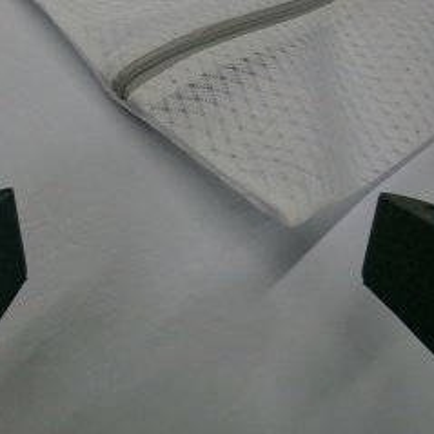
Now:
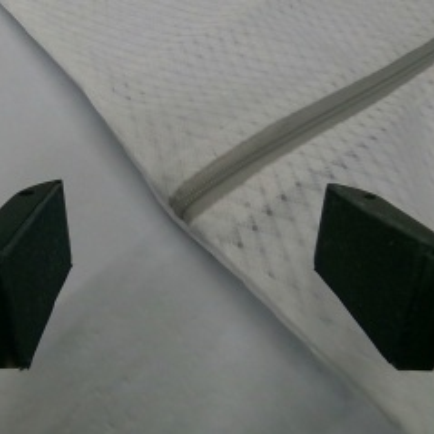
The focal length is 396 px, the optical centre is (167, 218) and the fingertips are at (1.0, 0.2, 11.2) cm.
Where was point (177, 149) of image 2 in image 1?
[119, 45]
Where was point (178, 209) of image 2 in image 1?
[119, 89]
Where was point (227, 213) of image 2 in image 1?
[157, 87]
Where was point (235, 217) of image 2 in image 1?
[163, 89]
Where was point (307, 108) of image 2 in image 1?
[233, 19]
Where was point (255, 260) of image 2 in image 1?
[178, 118]
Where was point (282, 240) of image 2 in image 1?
[200, 103]
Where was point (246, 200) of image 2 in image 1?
[173, 77]
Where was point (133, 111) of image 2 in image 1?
[86, 22]
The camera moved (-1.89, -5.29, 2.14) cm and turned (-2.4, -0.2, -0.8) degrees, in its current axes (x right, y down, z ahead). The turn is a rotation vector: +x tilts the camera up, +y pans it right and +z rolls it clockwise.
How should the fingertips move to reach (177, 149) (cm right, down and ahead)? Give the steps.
In image 1: (119, 45)
Lens distortion: small
Corrected for the turn = (119, 45) rotated by (2.4, 0.2, 0.8) degrees = (122, 24)
Shift in y = 24 - 149 = -125 px
Pixels from centre = 24 - 218 = -194 px
Depth = (focal length * move down - pixels from centre * move ahead) / shift = (396 * (-5.29) - (-194) * 2.14) / (-125) = (-2094.84 - (-415.16)) / (-125) = -1679.68 / (-125) = 13.4 cm
Right of the camera = (x - centre x) * depth / focal length = (177 - 167) * 13.4 / 396 = 0.3 cm
Down from the camera = (y - centre y) * depth / focal length = (149 - 218) * 13.4 / 396 = -2.3 cm
Offset = (right, down, depth) - fingertips = (0.3, -2.3, 13.4) - (1.0, 0.2, 11.2) = (-0.7, -2.5, 2.2) cm
Is that point where the fingertips would close? no
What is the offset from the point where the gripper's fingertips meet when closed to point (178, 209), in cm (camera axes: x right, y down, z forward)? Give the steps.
In image 1: (119, 89)
Lens distortion: small
Corrected for the turn = (119, 89) rotated by (2.4, 0.2, 0.8) degrees = (122, 70)
Shift in y = 70 - 209 = -139 px
Pixels from centre = 70 - 218 = -148 px
Depth = (focal length * move down - pixels from centre * move ahead) / shift = (396 * (-5.29) - (-148) * 2.14) / (-139) = (-2094.84 - (-316.72)) / (-139) = -1778.12 / (-139) = 12.8 cm
Right of the camera = (x - centre x) * depth / focal length = (178 - 167) * 12.8 / 396 = 0.4 cm
Down from the camera = (y - centre y) * depth / focal length = (209 - 218) * 12.8 / 396 = -0.3 cm
Offset = (right, down, depth) - fingertips = (0.4, -0.3, 12.8) - (1.0, 0.2, 11.2) = (-0.6, -0.5, 1.6) cm
Is that point where the fingertips would close? no
